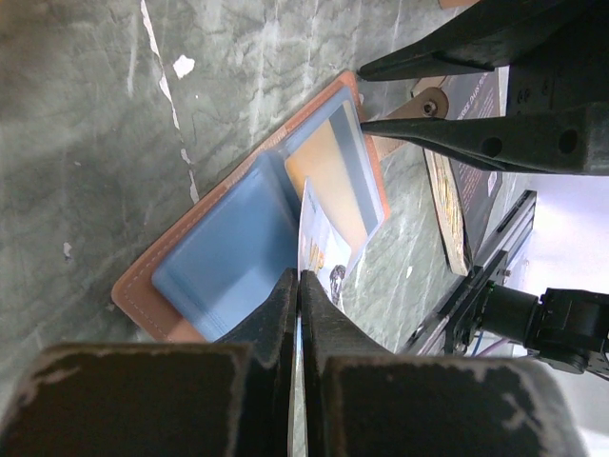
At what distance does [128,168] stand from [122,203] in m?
0.012

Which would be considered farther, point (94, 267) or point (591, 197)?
point (591, 197)

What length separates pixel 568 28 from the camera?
0.145 m

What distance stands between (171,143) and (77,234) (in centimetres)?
4.4

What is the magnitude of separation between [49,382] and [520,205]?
0.712m

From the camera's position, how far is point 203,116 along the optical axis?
14.1cm

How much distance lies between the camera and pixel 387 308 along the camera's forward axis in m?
0.298

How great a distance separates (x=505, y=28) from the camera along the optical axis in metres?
0.144

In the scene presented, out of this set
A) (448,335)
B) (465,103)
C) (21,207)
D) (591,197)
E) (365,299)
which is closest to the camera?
(21,207)

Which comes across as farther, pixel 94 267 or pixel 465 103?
pixel 465 103

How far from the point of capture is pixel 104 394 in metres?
0.035

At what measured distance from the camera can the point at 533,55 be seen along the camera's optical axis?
17.1cm

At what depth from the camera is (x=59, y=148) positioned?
108 millimetres

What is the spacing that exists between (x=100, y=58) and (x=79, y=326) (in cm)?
8.6

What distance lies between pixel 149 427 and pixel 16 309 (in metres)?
0.103

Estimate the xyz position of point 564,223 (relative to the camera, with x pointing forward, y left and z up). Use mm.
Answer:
(655, -464, 14)

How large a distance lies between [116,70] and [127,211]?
4.5 centimetres

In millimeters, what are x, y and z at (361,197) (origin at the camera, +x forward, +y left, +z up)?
(215, -33, 19)

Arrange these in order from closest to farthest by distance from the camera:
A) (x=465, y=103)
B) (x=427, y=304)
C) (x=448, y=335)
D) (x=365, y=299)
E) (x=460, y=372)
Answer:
1. (x=460, y=372)
2. (x=365, y=299)
3. (x=465, y=103)
4. (x=427, y=304)
5. (x=448, y=335)

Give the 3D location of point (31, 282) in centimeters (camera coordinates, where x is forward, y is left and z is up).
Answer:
(11.0, 8.1, -1.5)

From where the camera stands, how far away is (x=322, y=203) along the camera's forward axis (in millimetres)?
188

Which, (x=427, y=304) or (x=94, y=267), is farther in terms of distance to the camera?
(x=427, y=304)

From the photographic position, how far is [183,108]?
5.29 inches
